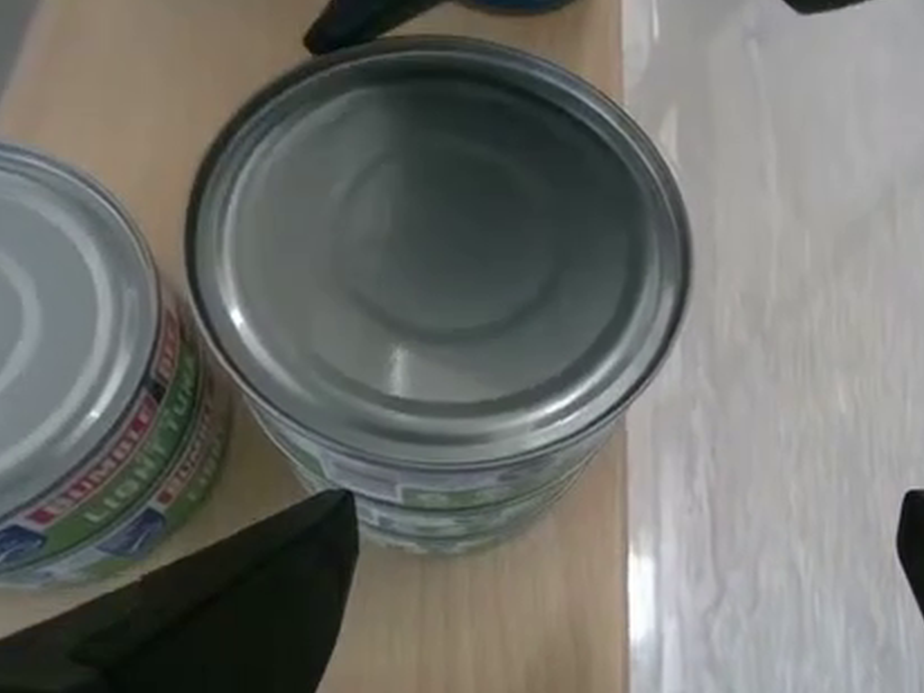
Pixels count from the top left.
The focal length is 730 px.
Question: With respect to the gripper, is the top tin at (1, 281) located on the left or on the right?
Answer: Left.

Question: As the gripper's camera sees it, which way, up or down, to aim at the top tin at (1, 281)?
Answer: Up.

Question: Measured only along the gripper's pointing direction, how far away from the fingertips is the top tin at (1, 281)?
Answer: 41 mm.

